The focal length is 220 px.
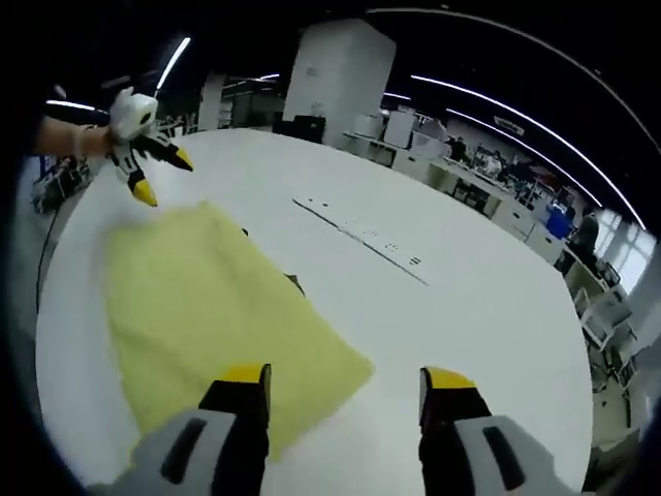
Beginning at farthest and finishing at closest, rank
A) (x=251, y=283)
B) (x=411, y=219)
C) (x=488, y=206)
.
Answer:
(x=488, y=206)
(x=411, y=219)
(x=251, y=283)

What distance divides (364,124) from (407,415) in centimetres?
262.0

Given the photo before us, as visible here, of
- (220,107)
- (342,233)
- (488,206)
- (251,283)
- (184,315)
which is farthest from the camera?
(220,107)

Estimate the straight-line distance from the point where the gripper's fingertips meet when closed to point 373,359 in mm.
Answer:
67

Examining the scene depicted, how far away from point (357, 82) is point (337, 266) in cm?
298.0

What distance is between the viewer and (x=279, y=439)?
111mm

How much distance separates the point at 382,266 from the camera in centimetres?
30.1

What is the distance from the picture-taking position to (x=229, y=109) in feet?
13.53

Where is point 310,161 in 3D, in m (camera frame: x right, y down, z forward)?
(-0.109, -0.357, 0.690)

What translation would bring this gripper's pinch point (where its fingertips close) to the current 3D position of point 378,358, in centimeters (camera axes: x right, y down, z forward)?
(2.2, 3.0, 5.8)

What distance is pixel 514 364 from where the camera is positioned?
194 mm

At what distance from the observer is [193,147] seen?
746mm

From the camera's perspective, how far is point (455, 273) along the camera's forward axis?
32.9 cm

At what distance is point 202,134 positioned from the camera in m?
1.09

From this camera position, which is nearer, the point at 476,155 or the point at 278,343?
the point at 278,343

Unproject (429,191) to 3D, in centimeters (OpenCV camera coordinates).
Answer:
(32.5, -27.3, 73.6)

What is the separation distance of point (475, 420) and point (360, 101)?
321.1 centimetres

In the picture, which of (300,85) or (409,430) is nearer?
(409,430)

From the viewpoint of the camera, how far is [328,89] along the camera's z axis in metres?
2.00

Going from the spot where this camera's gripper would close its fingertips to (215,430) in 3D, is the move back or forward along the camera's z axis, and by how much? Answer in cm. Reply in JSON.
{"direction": "back", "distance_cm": 8.1}

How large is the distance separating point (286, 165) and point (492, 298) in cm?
63.0

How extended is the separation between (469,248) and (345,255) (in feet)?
0.99

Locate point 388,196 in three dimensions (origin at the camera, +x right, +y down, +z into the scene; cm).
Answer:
(12.4, -18.0, 55.0)

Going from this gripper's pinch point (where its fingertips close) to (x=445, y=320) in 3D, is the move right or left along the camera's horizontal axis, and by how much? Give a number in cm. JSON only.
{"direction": "right", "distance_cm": 11.5}

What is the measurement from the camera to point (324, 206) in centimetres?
41.3

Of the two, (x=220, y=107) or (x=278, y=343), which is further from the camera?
(x=220, y=107)

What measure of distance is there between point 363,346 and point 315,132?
2.65m
